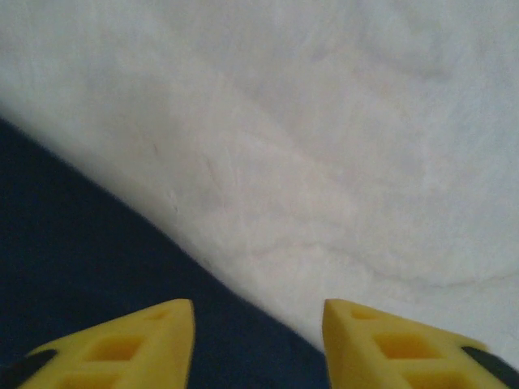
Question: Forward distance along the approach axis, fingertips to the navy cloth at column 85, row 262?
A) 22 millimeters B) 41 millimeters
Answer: B) 41 millimeters

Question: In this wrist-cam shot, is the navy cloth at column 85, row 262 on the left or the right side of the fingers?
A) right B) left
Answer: B) left

